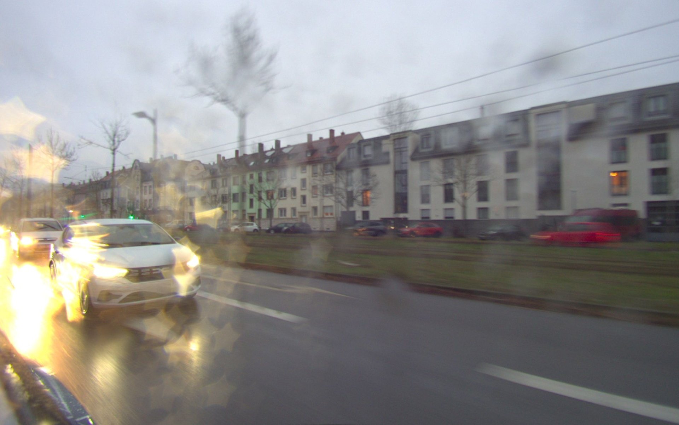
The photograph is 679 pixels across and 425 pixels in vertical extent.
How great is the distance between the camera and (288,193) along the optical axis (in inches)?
2263

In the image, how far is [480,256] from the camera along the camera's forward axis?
12.5 metres

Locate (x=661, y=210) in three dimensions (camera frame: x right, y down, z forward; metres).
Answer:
(33.59, -0.06, 36.25)

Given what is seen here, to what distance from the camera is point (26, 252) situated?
585 inches

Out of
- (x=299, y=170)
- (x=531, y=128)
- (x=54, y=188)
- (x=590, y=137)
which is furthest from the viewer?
(x=299, y=170)

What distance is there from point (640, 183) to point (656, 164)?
5.81 feet

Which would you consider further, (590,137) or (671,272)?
(590,137)

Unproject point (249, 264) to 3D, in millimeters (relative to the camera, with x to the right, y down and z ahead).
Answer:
(-2501, 1521, 10454)

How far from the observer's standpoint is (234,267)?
10.7 m

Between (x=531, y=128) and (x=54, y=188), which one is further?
(x=531, y=128)

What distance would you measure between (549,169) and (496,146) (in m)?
5.42

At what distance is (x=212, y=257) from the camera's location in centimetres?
1211

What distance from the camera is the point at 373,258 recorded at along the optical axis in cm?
1147

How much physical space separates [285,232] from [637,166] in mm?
34152

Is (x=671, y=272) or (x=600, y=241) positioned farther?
(x=600, y=241)

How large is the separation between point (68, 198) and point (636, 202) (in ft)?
263

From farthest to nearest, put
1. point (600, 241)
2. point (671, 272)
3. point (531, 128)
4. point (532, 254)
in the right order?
1. point (531, 128)
2. point (600, 241)
3. point (532, 254)
4. point (671, 272)

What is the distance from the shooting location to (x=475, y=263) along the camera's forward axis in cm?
963

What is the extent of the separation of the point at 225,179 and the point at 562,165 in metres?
55.5

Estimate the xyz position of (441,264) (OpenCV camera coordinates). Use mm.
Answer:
(2893, 1387, 9532)

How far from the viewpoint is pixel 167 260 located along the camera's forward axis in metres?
6.71

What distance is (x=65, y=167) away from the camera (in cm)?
3544

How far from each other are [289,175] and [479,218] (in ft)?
101
